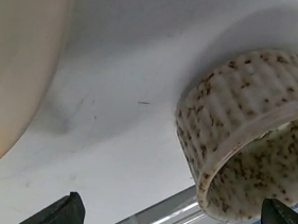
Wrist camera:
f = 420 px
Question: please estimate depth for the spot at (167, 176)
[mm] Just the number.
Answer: 212

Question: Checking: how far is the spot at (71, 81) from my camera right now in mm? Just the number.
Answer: 150

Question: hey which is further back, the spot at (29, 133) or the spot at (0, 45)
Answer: spot at (29, 133)

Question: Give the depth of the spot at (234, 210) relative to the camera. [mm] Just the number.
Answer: 179

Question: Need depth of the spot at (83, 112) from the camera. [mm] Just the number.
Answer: 162

